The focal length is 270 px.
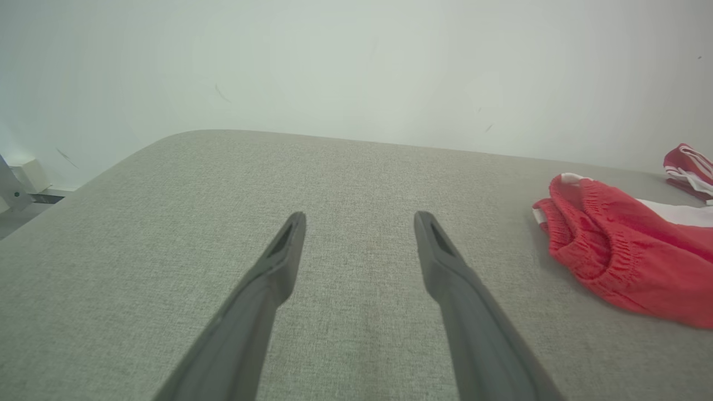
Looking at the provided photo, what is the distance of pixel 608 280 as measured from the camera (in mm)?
188

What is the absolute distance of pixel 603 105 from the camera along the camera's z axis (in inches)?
22.06

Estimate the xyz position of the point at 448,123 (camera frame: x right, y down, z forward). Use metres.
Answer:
(0.206, -0.198, 0.601)

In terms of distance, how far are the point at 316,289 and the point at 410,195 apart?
15.4 cm

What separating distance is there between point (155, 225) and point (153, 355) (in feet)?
0.421

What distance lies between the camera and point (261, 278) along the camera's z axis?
76mm

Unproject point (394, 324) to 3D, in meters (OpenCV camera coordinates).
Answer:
(0.026, 0.078, 0.183)

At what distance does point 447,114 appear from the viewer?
591 millimetres

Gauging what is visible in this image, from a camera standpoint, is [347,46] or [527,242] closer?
[527,242]

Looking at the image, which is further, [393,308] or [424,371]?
[393,308]

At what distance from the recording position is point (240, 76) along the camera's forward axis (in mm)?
554

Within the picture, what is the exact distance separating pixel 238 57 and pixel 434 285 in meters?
0.621

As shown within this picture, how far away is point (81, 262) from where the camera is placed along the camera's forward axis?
20.5cm

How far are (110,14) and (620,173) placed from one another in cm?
98.8

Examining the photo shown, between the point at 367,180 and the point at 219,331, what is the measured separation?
0.271m

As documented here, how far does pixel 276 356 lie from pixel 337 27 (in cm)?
56.3

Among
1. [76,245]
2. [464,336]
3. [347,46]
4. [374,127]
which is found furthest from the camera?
[374,127]

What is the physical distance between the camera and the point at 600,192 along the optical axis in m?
0.227

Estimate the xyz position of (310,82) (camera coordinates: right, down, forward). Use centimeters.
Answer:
(-9.7, -27.3, 56.1)

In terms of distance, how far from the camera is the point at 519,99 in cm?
56.6

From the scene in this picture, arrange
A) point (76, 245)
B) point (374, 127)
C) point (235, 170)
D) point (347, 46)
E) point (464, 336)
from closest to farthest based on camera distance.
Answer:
1. point (464, 336)
2. point (76, 245)
3. point (235, 170)
4. point (347, 46)
5. point (374, 127)

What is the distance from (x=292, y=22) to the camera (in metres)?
0.504

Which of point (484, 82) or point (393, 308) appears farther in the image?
point (484, 82)
